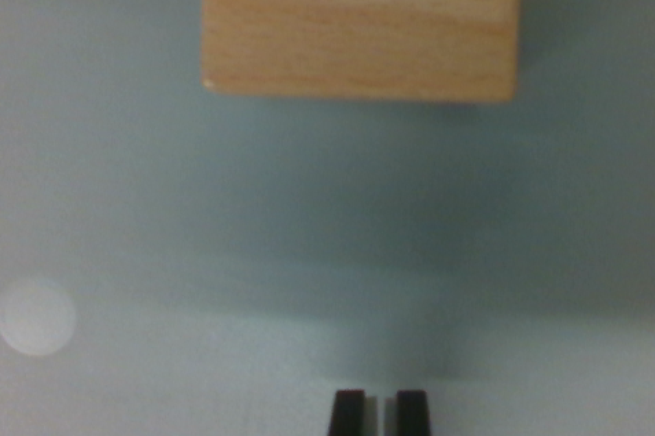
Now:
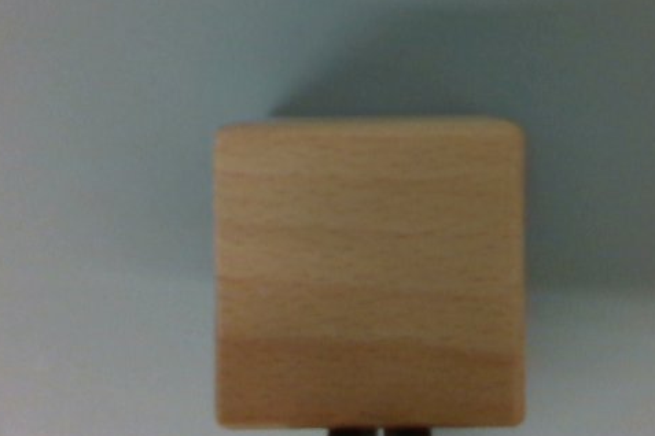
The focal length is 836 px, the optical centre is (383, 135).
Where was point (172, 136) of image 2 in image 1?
out of view
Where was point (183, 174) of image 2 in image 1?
out of view
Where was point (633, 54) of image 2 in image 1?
out of view
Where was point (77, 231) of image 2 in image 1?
out of view
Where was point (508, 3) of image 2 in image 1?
out of view
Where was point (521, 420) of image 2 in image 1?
moved
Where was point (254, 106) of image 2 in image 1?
out of view
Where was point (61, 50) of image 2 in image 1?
out of view
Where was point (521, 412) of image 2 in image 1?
moved
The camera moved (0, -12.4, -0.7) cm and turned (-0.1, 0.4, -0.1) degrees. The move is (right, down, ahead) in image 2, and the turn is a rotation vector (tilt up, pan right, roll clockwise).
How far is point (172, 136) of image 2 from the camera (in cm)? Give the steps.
In image 1: out of view, so can't triangulate
Estimated depth ≈ 15.7 cm
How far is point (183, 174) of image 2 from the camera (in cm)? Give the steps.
In image 1: out of view, so can't triangulate
Estimated depth ≈ 15.8 cm
